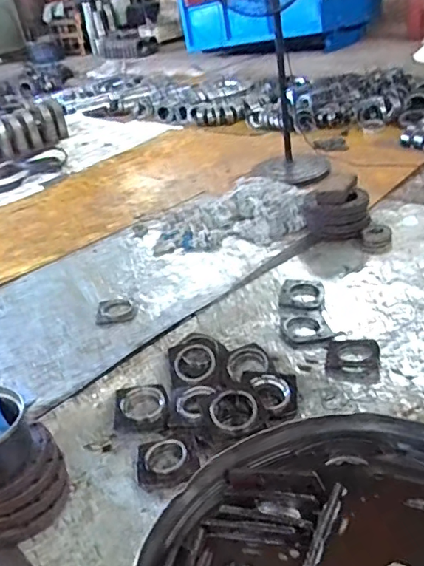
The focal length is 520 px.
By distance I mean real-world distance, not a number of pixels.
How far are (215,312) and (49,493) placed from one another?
82.9 centimetres

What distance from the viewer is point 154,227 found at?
2.54m

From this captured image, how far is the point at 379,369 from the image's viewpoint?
1476 mm

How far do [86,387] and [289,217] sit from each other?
1350mm

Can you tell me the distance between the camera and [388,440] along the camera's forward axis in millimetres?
794

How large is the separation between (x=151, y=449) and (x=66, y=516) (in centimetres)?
25.2

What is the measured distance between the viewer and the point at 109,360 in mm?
1667

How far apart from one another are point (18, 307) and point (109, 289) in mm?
358

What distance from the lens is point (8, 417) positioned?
3.859ft

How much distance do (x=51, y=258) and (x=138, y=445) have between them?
4.330 feet

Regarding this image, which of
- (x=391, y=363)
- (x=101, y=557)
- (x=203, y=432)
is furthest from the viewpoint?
(x=391, y=363)

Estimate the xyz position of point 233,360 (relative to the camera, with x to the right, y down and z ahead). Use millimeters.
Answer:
(66, 237, 1566)

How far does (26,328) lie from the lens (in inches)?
76.17

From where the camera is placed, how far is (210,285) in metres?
2.09

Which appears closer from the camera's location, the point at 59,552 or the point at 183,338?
the point at 59,552

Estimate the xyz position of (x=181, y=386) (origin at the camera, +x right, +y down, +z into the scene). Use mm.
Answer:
(-91, 306, 1528)

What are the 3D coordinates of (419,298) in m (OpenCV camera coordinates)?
(0.729, 0.055, 1.822)

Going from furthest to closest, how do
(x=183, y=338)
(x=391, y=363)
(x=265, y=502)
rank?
(x=183, y=338)
(x=391, y=363)
(x=265, y=502)

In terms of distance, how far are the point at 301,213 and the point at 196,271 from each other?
0.61 meters

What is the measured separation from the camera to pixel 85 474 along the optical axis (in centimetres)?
127.1

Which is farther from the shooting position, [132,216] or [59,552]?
[132,216]

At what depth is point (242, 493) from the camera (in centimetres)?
74.2

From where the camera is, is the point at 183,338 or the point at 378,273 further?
the point at 378,273
